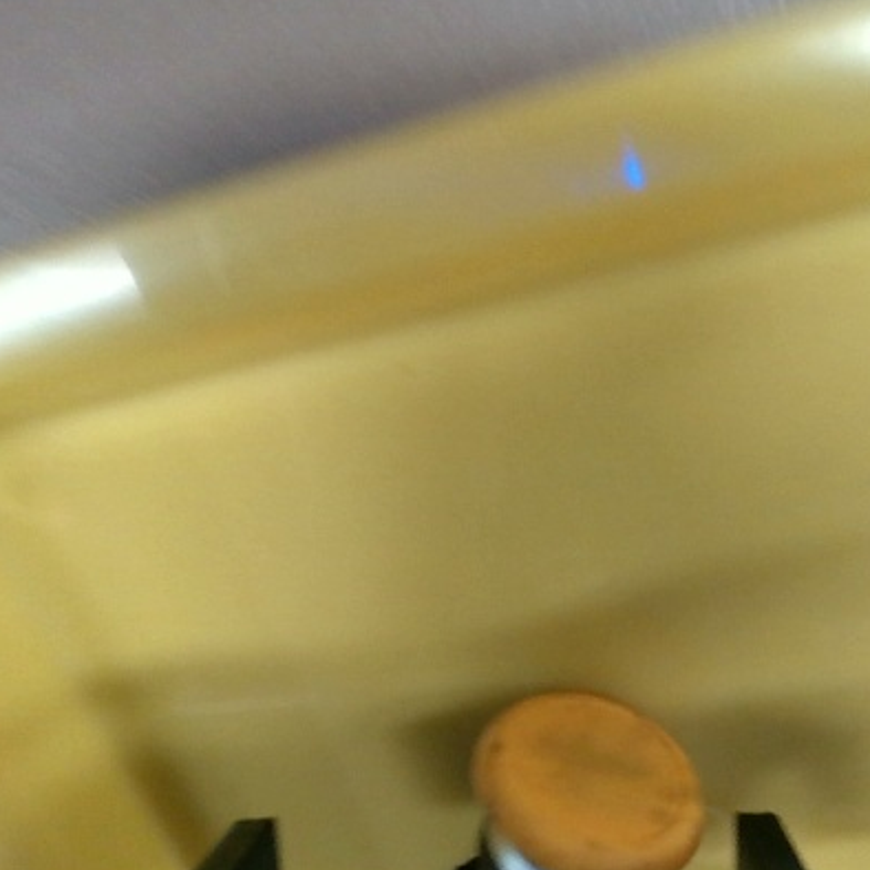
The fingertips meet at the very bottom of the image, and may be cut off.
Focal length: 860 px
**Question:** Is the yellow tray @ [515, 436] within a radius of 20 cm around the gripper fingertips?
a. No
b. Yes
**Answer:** b

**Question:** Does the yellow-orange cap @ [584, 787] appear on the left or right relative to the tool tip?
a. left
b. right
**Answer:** b

